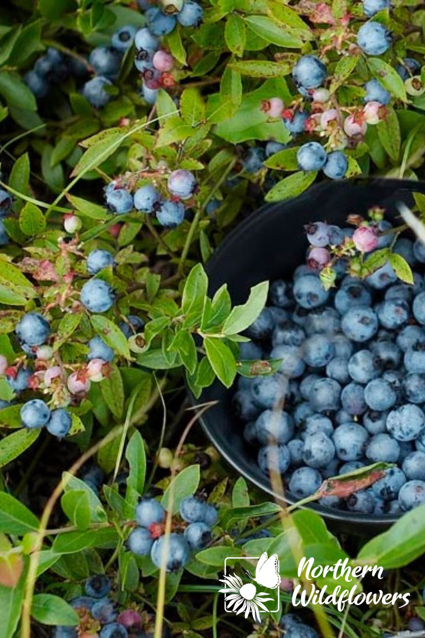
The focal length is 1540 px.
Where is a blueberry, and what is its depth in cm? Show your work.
Pixel: (172, 551)
Edges: (150, 556), (189, 548)
Apparent size = √((189 − 150)² + (556 − 548)²) = 40 px
Actual size ≈ 1.1 cm
Distance from the camera = focal length × actual size ÷ apparent size = 1540 × 1.1 ÷ 40 = 42.4 cm
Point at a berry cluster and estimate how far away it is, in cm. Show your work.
Pixel: (154, 197)
Edges: (106, 202), (195, 192)
Apparent size = √((195 − 106)² + (202 − 192)²) = 90 px
Actual size ≈ 2.7 cm
Distance from the camera = focal length × actual size ÷ apparent size = 1540 × 2.7 ÷ 90 = 46.2 cm
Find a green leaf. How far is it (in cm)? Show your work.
Pixel: (246, 310)
Edges: (227, 334), (268, 284)
Apparent size = √((268 − 227)² + (334 − 284)²) = 65 px
Actual size ≈ 1.9 cm
Distance from the camera = focal length × actual size ÷ apparent size = 1540 × 1.9 ÷ 65 = 45.0 cm
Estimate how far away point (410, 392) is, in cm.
47.8
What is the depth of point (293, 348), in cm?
50.0
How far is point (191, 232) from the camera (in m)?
0.511
